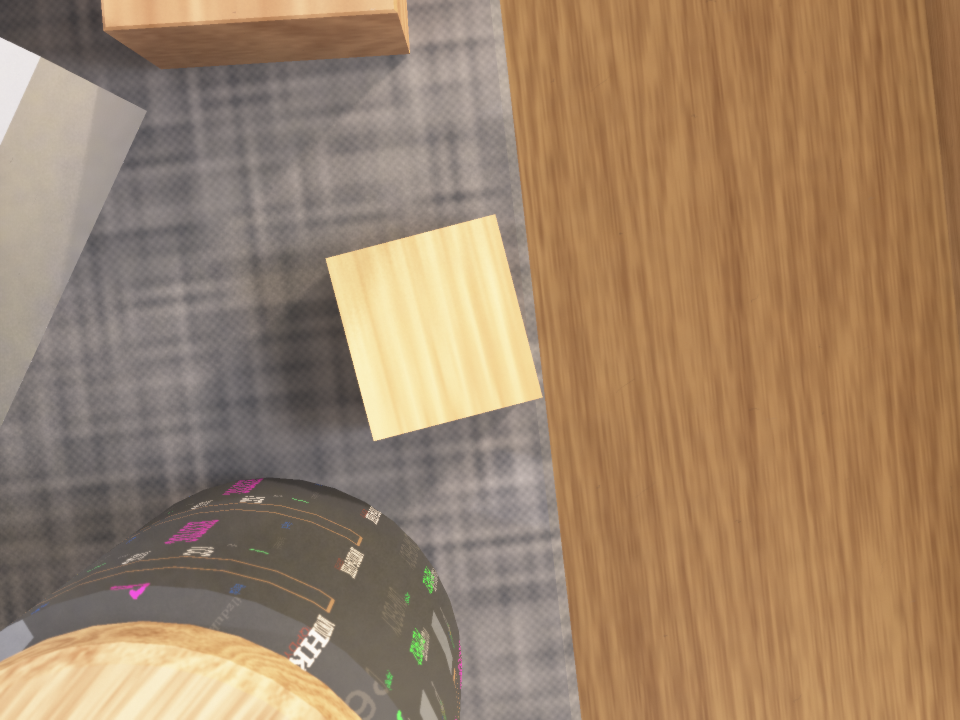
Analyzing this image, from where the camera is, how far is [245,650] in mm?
186

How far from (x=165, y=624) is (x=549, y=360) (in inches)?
41.09

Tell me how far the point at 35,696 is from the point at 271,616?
0.103ft

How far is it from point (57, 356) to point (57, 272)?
0.79 inches

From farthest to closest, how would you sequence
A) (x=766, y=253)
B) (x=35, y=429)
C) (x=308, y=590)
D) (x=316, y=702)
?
(x=766, y=253) → (x=35, y=429) → (x=308, y=590) → (x=316, y=702)

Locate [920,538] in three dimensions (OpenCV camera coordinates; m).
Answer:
(0.345, 0.140, 1.237)

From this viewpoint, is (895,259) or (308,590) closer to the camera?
(308,590)

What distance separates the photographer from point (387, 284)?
0.281m

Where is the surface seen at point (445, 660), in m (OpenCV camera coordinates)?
(-0.006, 0.049, 0.260)

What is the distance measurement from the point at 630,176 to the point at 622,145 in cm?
2.5

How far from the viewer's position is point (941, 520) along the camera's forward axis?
1236 millimetres

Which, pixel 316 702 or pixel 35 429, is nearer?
pixel 316 702

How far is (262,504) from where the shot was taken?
27.1 centimetres

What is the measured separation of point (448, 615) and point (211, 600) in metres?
0.101

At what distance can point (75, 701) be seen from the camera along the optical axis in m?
0.178

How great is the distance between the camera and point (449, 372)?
282mm

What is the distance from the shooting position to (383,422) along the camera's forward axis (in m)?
0.282

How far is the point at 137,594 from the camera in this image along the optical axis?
19.7 cm

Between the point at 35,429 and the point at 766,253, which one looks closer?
the point at 35,429

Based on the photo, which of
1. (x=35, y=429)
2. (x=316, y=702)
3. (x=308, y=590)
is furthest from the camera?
(x=35, y=429)

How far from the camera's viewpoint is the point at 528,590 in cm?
31.3

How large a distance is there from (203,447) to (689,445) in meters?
0.948

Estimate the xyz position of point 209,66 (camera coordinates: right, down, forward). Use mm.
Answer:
(-53, -57, 308)
